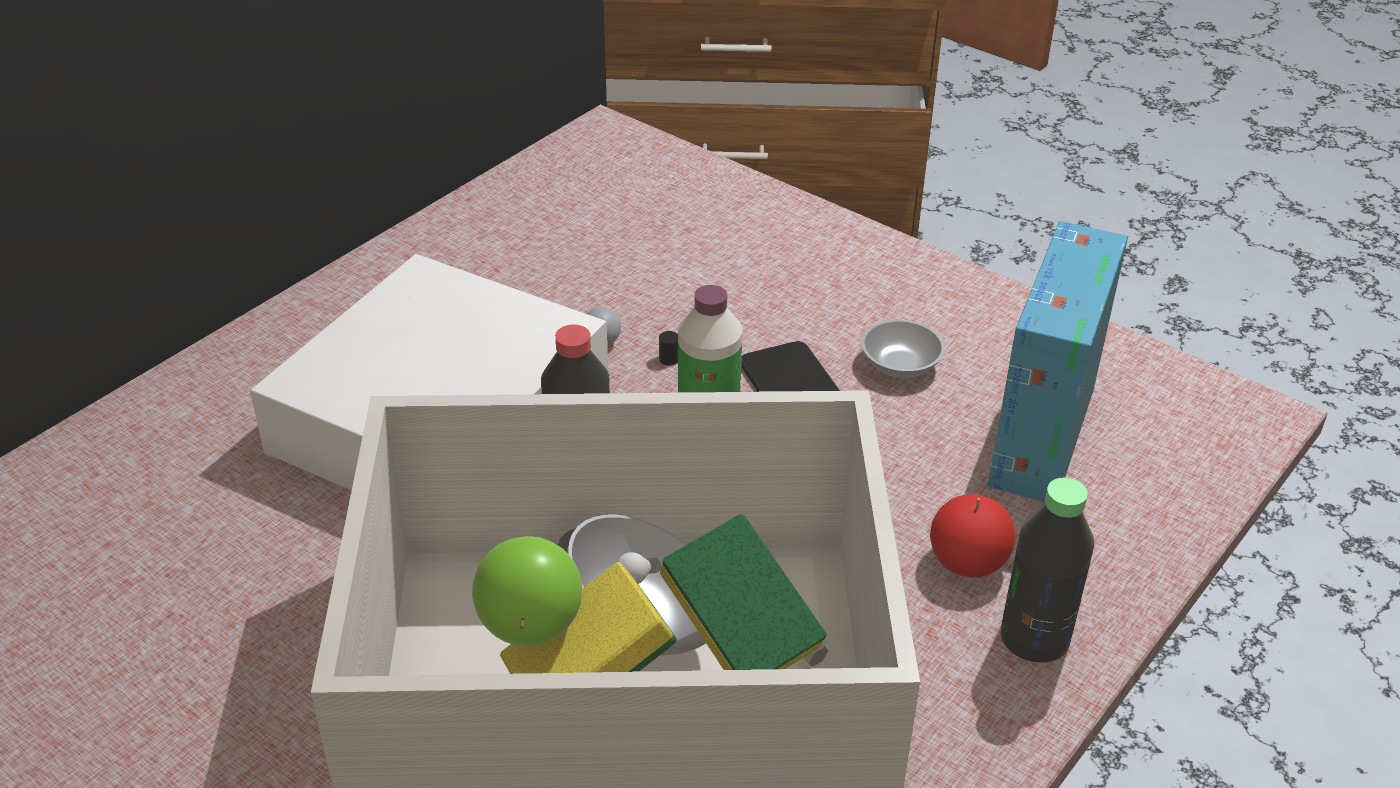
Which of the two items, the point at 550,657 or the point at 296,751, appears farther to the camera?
the point at 296,751

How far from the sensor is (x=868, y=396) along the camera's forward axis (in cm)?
125.5

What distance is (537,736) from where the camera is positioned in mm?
1056

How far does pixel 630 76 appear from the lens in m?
2.714

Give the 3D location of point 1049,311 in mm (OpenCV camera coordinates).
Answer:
(296, -70, 1322)

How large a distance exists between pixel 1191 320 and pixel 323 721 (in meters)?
2.088

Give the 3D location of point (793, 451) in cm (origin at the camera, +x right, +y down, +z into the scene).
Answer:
(7.7, 4.7, 128.4)

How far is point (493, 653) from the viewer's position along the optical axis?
126.2cm

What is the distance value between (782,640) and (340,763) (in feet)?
1.072

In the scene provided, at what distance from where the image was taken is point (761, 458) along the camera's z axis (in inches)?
50.70

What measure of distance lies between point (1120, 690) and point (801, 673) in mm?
345

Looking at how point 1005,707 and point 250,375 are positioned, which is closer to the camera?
point 1005,707

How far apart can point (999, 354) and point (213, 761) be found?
2.747ft

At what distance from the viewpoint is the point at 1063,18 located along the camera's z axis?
11.990 ft

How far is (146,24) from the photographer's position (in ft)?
4.501

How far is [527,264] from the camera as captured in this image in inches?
66.21

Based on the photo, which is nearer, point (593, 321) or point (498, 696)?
point (498, 696)
